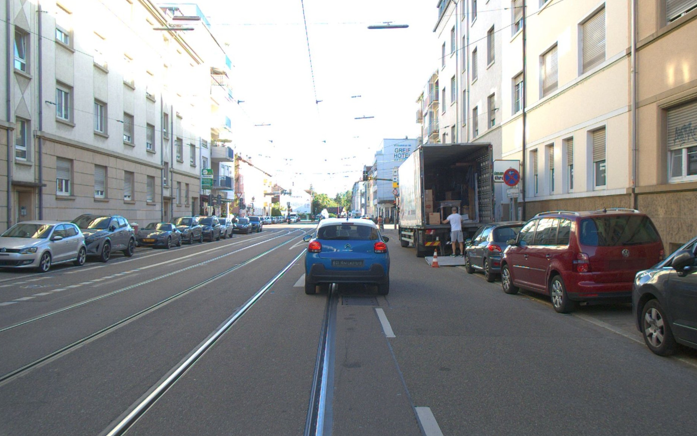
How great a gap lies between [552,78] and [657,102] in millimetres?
7991

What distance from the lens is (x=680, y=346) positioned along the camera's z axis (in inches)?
271

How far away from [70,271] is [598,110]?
16.5 m

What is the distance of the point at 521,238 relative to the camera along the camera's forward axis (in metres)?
12.3

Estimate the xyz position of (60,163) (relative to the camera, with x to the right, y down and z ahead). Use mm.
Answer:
(-12956, -2318, 27490)

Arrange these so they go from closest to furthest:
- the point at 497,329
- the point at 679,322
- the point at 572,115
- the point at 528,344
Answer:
the point at 679,322, the point at 528,344, the point at 497,329, the point at 572,115

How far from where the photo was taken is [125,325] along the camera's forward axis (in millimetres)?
8911

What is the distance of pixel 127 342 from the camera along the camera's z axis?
7431mm

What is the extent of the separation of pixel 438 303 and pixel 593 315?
2585 millimetres

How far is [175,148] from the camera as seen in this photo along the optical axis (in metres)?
45.7

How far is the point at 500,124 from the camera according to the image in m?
28.3

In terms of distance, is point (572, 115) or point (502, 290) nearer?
point (502, 290)

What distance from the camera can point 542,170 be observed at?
22679 mm

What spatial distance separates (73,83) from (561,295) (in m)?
25.5

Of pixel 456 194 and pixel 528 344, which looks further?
pixel 456 194

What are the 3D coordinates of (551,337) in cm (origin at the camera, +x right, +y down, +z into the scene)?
(264, 148, 783)

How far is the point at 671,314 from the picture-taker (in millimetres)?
6869

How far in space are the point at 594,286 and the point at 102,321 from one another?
741 cm

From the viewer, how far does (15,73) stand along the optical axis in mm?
23462

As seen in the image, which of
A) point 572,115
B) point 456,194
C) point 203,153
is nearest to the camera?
point 572,115

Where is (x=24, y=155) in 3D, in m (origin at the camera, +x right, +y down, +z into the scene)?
(-13.06, -2.39, 24.68)

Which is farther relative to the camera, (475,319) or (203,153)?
(203,153)

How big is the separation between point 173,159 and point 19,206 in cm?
2128
